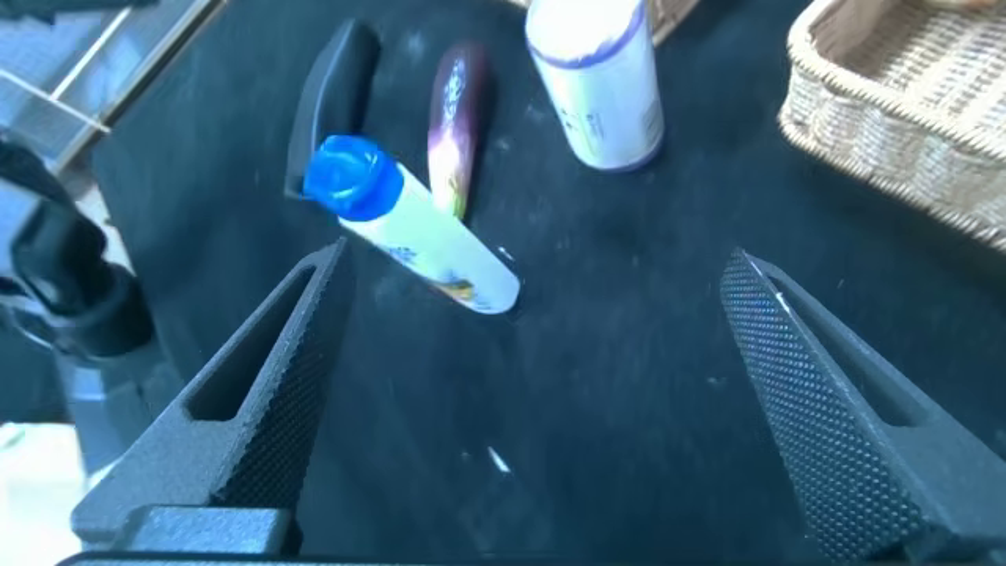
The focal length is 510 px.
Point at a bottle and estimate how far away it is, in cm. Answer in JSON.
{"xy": [362, 186], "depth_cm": 21.6}
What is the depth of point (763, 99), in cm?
33.0
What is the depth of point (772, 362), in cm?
10.5
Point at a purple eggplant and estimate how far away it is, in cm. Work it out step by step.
Location: (462, 73)
Edge pixels: (432, 125), (477, 132)
Span in pixels = sqrt((477 - 432)**2 + (132 - 125)**2) = 46 px
Physical span ~ 3.5 cm
Depth = focal length * physical span / span in pixels = 510 * 3.5 / 46 = 38.8 cm
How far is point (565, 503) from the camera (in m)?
0.296
